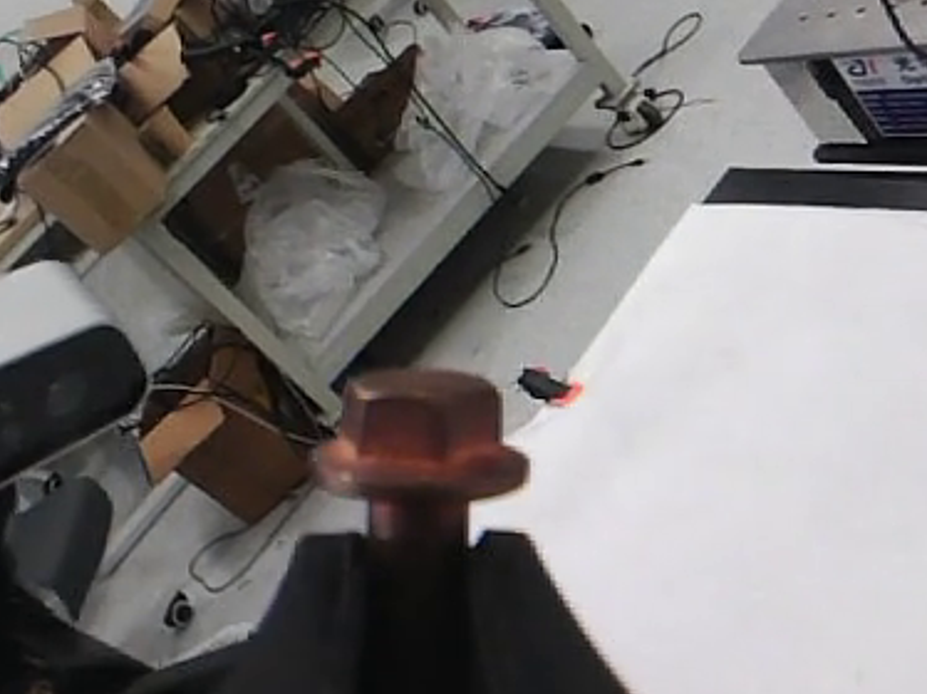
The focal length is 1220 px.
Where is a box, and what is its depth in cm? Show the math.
Pixel: (95, 179)
Edge pixels: (60, 139), (142, 221)
Size in the image = sqrt((142 - 60)^2 + (221 - 139)^2) = 116 px
Physical size ≈ 20.7 cm
Depth = focal length * physical size / size in the image = 1220 * 20.7 / 116 = 217.7 cm
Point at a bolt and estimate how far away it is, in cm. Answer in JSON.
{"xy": [422, 449], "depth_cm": 10.6}
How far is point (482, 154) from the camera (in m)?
2.759
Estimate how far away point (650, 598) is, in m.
0.616
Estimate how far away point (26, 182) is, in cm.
219.2
